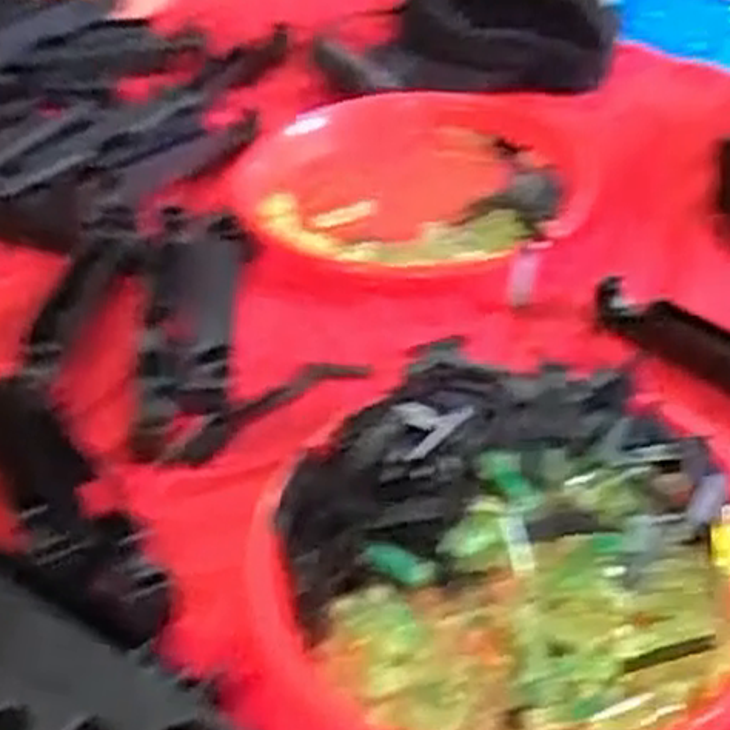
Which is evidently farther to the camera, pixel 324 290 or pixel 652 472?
pixel 324 290

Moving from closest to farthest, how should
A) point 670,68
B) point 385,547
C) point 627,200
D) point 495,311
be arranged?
point 385,547
point 495,311
point 627,200
point 670,68

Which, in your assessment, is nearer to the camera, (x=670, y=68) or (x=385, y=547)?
(x=385, y=547)

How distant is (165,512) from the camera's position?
0.621 meters

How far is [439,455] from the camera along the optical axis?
0.579 meters

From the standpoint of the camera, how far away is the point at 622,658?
20.42 inches

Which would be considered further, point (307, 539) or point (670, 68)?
point (670, 68)

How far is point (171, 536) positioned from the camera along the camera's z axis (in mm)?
605

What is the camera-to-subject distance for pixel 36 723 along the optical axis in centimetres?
48.1

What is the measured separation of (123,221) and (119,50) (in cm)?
35.2

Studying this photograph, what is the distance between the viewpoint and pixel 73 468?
0.630 meters

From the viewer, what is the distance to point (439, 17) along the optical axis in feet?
3.252

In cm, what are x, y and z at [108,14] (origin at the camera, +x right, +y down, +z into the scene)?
(-24.1, -33.0, 109.9)

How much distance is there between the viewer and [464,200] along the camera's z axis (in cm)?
89.1

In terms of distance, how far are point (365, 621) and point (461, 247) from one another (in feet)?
1.060

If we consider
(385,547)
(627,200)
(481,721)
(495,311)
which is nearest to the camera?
(481,721)

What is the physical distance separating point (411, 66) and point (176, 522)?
1.661ft

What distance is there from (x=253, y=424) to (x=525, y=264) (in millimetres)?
217

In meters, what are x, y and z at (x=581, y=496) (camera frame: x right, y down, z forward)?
(0.110, 0.067, 0.585)

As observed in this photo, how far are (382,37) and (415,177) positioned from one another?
216 millimetres

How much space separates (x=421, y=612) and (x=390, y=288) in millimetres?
281

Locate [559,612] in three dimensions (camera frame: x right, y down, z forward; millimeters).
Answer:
(91, 115, 540)

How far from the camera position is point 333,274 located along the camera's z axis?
0.775 meters
